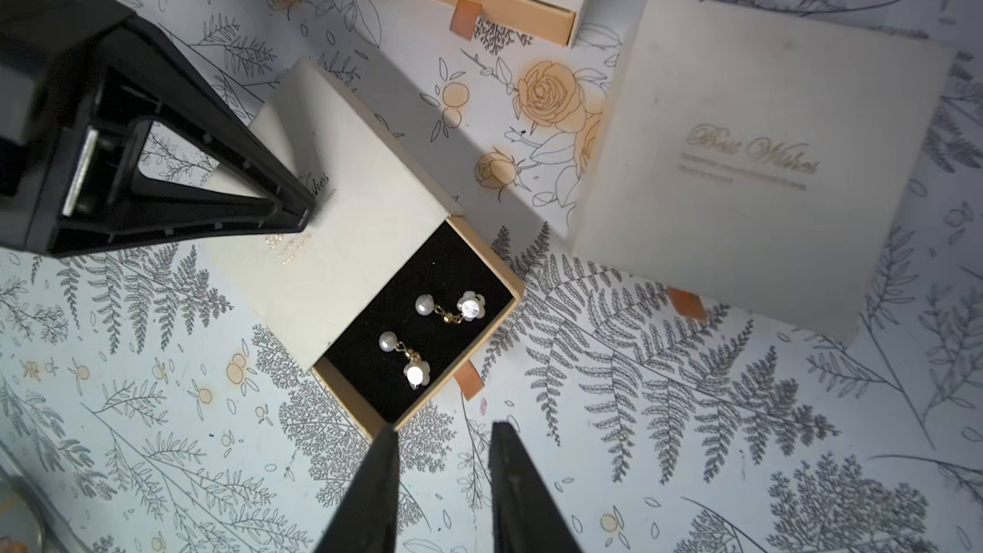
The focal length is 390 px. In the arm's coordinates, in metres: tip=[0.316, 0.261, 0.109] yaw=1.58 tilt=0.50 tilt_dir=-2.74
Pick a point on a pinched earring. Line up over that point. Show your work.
Pinched earring: pixel (417, 372)
Spot straight below the gripper: (477, 351)
Offset right in the picture ≈ -0.025 m
Offset up in the picture ≈ -0.010 m
Picture right, in the arm's axes = (cos(yaw), sin(yaw)) = (cos(1.58), sin(1.58)) = (-0.009, 1.000)
Picture up, in the arm's axes = (-sin(yaw), cos(yaw)) = (-1.000, -0.009)
Move = offset right * picture right + offset up * picture up = -0.025 * (-0.009, 1.000) + (-0.010) * (-1.000, -0.009) = (0.010, -0.025) m
Target = tip + move = (0.316, 0.261) + (0.010, -0.025) = (0.326, 0.236) m
Distance to move = sqrt(0.010^2 + (-0.025)^2) = 0.027 m
Lined up before moving (within 0.02 m)? 0.027 >= 0.02, so no
